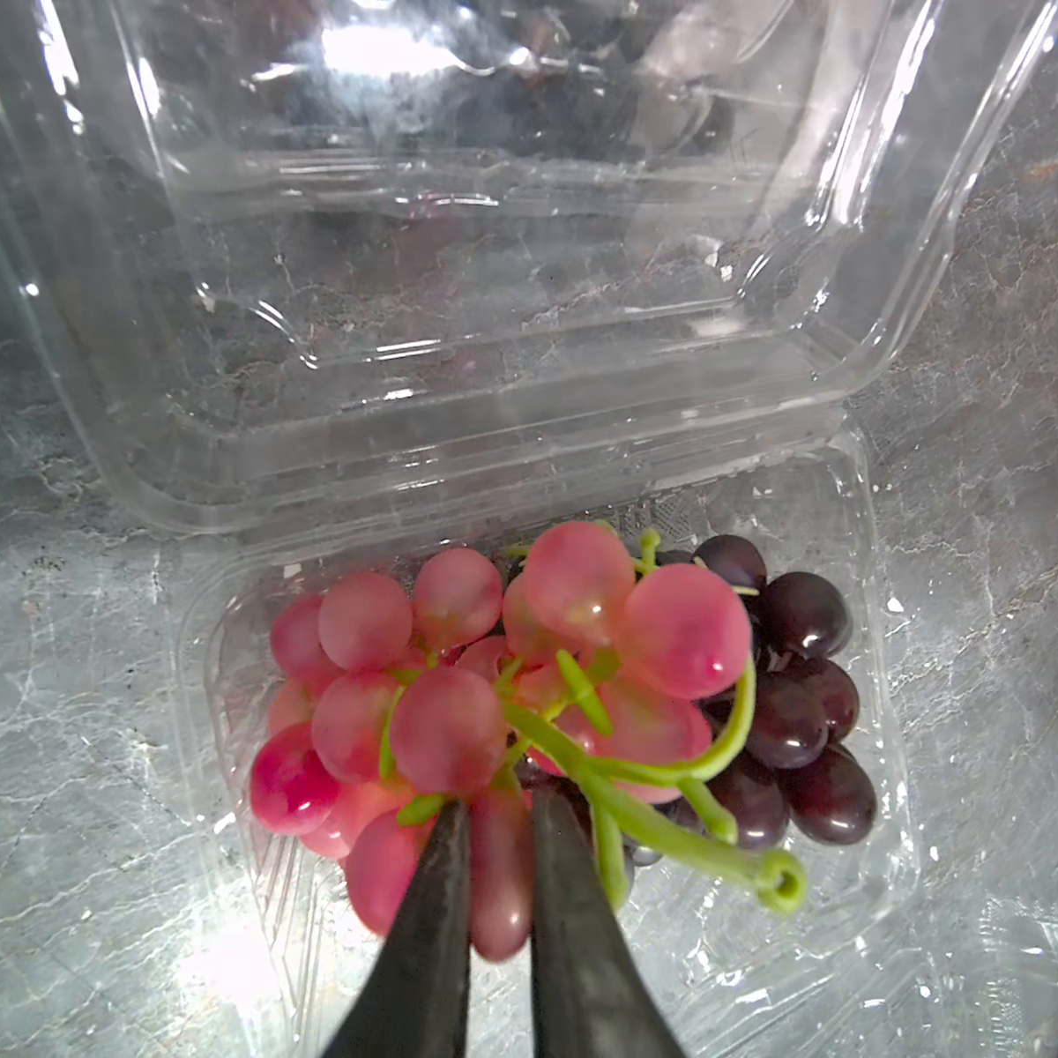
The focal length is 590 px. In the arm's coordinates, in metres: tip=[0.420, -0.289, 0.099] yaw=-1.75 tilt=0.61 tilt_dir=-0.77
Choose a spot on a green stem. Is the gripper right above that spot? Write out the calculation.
Green stem: pixel (782, 884)
Going straight down, the gripper lands at: (502, 840)
Gap right in the image ~ 0.043 m
Gap up in the image ~ -0.007 m
Image right, in the arm's axes = (cos(yaw), sin(yaw)) = (cos(-1.75), sin(-1.75)) = (-0.178, -0.984)
Image up, in the arm's axes = (-sin(yaw), cos(yaw)) = (0.984, -0.178)
Move = gap right * image right + gap up * image up = 0.043 * (-0.178, -0.984) + (-0.007) * (0.984, -0.178) = (-0.015, -0.041) m
Goal = tip + move = (0.420, -0.289) + (-0.015, -0.041) = (0.405, -0.330) m
Distance to move = sqrt((-0.015)**2 + (-0.041)**2) = 0.044 m
Lined up (within 0.02 m)? 0.044 >= 0.02, so no
